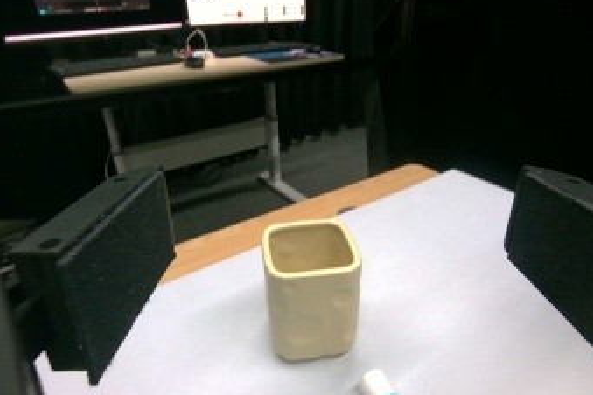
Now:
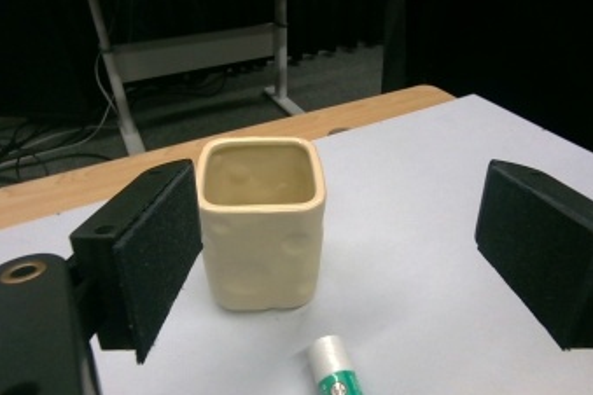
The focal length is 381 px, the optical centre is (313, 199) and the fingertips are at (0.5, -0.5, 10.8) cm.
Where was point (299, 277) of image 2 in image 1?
[345, 325]
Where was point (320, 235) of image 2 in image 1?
[359, 290]
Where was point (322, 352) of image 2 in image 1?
[370, 383]
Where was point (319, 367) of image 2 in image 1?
out of view
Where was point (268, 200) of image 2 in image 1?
[319, 266]
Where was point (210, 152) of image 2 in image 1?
[269, 236]
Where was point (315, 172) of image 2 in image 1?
[350, 243]
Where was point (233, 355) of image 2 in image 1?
out of view
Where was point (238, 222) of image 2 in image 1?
[302, 284]
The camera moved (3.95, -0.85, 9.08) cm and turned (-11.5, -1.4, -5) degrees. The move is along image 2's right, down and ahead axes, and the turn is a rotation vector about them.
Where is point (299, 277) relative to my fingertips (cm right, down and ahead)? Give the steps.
In image 1: (345, 325)
Lens distortion: small
With the camera's turn undone = (345, 325) rotated by (11.5, 1.4, 5) degrees = (345, 247)
Disparity in x = 345 - 299 = 46 px
Pixels from centre = 345 - 313 = 32 px
Depth = (focal length * move right - pixels from centre * move ahead) / disparity = (381 * 3.95 - 32 * 9.08) / 46 = (1504.95 - 290.56) / 46 = 1214.39 / 46 = 26.4 cm
Right of the camera = (x - centre x) * depth / focal length = (299 - 313) * 26.4 / 381 = -1.0 cm
Down from the camera = (y - centre y) * depth / focal length = (277 - 199) * 26.4 / 381 = 5.4 cm
Offset = (right, down, depth) - fingertips = (-1.0, 5.4, 26.4) - (0.5, -0.5, 10.8) = (-1.5, 5.9, 15.6) cm
Would the fingertips close on that exact spot? no
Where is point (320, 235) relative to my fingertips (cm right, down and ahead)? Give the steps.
In image 1: (359, 290)
Lens distortion: small
With the camera's turn undone = (359, 290) rotated by (11.5, 1.4, 5) degrees = (362, 216)
Disparity in x = 362 - 320 = 42 px
Pixels from centre = 362 - 313 = 49 px
Depth = (focal length * move right - pixels from centre * move ahead) / disparity = (381 * 3.95 - 49 * 9.08) / 42 = (1504.95 - 444.92) / 42 = 1060.03 / 42 = 25.2 cm
Right of the camera = (x - centre x) * depth / focal length = (320 - 313) * 25.2 / 381 = 0.5 cm
Down from the camera = (y - centre y) * depth / focal length = (235 - 199) * 25.2 / 381 = 2.4 cm
Offset = (right, down, depth) - fingertips = (0.5, 2.4, 25.2) - (0.5, -0.5, 10.8) = (0.0, 2.9, 14.4) cm
Would the fingertips close on that exact spot? no
